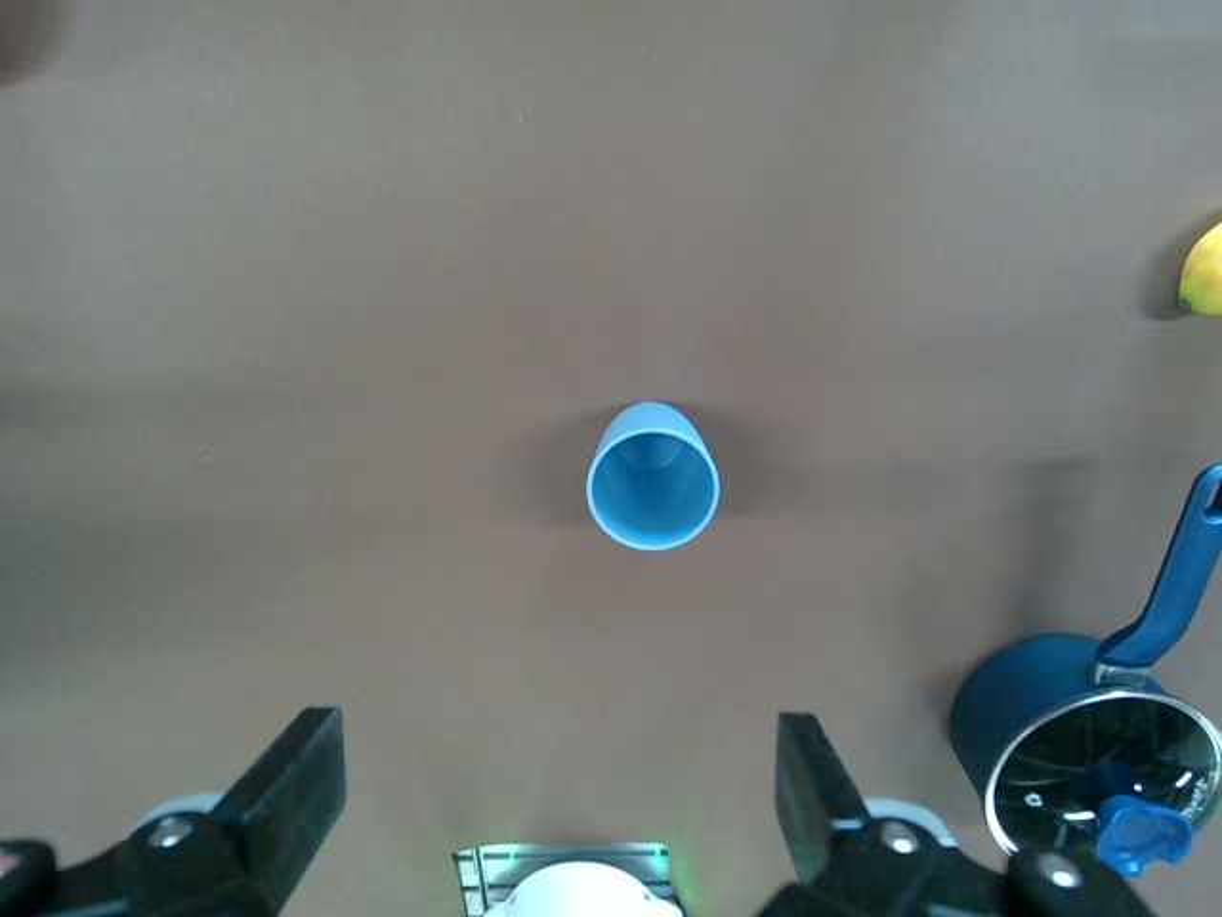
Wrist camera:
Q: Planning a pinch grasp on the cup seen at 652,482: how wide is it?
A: Maybe 8.1 cm.
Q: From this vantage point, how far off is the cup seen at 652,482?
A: It's roughly 52.4 cm from the lens.
